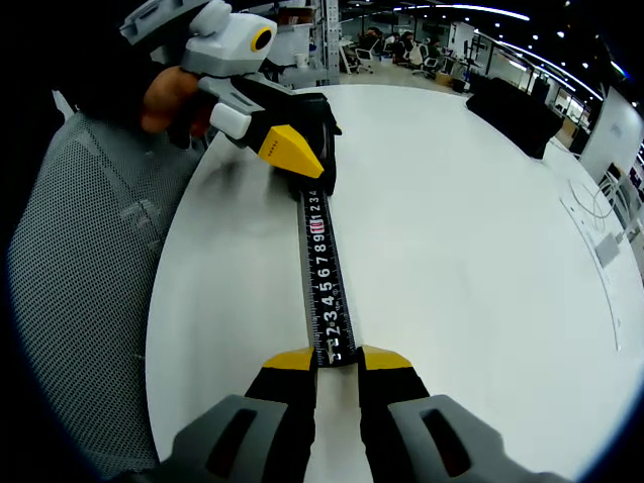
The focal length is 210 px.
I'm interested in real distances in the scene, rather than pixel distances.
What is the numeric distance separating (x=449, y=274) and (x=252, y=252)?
15.8cm

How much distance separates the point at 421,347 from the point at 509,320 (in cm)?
8.5

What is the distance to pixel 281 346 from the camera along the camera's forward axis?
0.412ft

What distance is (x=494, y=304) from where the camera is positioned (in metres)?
0.123

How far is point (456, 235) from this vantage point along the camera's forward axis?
163 mm

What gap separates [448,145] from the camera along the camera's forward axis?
0.820 ft

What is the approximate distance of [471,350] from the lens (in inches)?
4.27

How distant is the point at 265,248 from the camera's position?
0.557 feet

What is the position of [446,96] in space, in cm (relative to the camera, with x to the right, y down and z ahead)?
(33.4, -40.4, 41.4)

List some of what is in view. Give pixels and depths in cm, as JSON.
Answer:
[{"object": "numbered blade", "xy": [323, 273], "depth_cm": 13.8}, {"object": "case", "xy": [307, 135], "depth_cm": 15.9}]

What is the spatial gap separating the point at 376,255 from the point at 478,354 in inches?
4.36

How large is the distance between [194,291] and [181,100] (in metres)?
0.171

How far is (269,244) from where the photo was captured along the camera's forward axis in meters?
0.172

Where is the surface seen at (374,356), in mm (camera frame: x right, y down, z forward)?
(24, 54, 89)

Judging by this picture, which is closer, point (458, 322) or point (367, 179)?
point (458, 322)

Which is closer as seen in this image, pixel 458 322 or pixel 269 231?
pixel 458 322

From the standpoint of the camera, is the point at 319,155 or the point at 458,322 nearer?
the point at 458,322

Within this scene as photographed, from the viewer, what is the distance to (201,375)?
0.113 m
